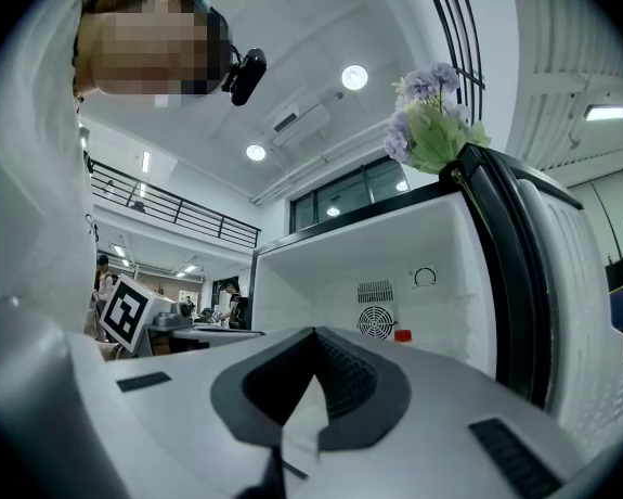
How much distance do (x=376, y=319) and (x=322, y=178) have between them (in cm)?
461.2

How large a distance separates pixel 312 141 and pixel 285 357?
4991 mm

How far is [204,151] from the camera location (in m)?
3.898

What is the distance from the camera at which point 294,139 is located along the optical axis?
378.0 cm

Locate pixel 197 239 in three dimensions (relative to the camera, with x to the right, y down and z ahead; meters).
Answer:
(-3.034, -0.268, 3.883)

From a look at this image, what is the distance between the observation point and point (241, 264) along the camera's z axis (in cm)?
493.5

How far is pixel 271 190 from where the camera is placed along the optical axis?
520.8cm

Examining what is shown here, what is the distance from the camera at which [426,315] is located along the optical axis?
0.292 m

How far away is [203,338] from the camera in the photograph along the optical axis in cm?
13.9

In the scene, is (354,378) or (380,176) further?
(380,176)

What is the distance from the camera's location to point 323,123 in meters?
3.343

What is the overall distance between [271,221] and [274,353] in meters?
5.424

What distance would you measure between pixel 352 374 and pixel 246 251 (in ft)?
17.164

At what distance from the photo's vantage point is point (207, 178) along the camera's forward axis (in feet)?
14.512

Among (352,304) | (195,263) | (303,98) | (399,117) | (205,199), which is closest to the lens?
(399,117)

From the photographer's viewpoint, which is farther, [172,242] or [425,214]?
[172,242]

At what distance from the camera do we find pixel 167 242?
10.906ft

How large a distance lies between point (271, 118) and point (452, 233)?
15.315 ft

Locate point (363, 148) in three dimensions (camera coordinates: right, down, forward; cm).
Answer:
(131.1, -258.3, 365.3)

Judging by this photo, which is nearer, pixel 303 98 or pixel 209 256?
pixel 303 98

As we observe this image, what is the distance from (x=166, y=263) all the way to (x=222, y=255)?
2558 millimetres

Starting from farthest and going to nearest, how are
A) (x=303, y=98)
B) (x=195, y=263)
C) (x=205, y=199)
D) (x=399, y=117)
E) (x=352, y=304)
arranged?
(x=195, y=263) > (x=205, y=199) > (x=303, y=98) > (x=352, y=304) > (x=399, y=117)

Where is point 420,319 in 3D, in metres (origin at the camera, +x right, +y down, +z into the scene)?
(0.234, 0.152, 0.297)
